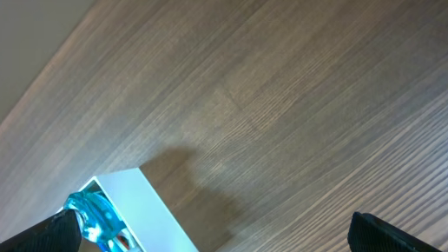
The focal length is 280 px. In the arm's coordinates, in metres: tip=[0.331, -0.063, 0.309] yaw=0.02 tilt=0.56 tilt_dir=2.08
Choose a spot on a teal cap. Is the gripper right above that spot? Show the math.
Teal cap: pixel (94, 213)
Spot straight below the gripper: (285, 158)
Gap right in the image ≈ -0.223 m
Gap up in the image ≈ -0.067 m
Image right, in the arm's axes = (cos(yaw), sin(yaw)) = (cos(0.02), sin(0.02)) = (1.000, 0.020)
Image up, in the arm's axes = (-sin(yaw), cos(yaw)) = (-0.020, 1.000)
Move = gap right · image right + gap up · image up = -0.223 · (1.000, 0.020) + (-0.067) · (-0.020, 1.000) = (-0.222, -0.071) m
Target = tip + move = (0.331, -0.063) + (-0.222, -0.071) = (0.109, -0.134) m
Length of the move = √((-0.222)² + (-0.071)²) = 0.233 m
Lined up (within 0.02 m)? 0.233 ≥ 0.02, so no
